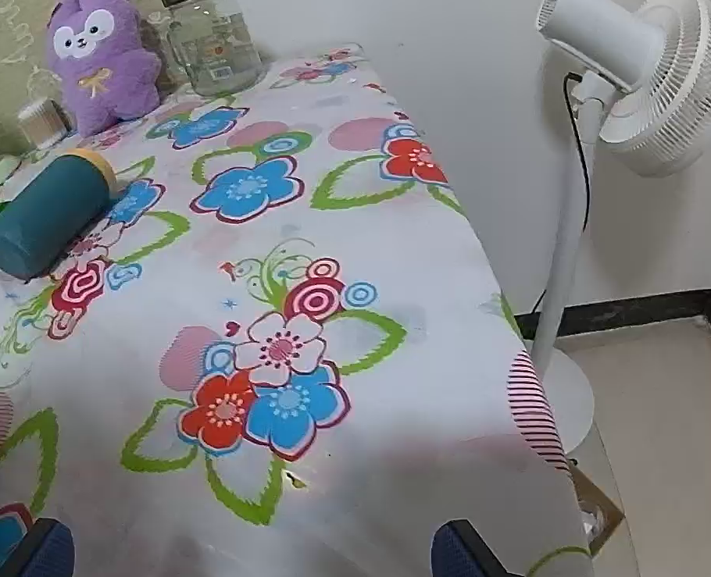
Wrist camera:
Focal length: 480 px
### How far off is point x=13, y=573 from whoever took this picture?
about 6.3 centimetres

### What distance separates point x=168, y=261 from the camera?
about 27.4 centimetres

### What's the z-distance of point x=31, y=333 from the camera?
about 25.2 centimetres

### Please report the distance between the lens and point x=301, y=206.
about 29.2 centimetres

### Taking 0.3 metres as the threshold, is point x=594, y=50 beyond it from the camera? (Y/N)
Y

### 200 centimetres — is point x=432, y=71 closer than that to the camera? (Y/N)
Y

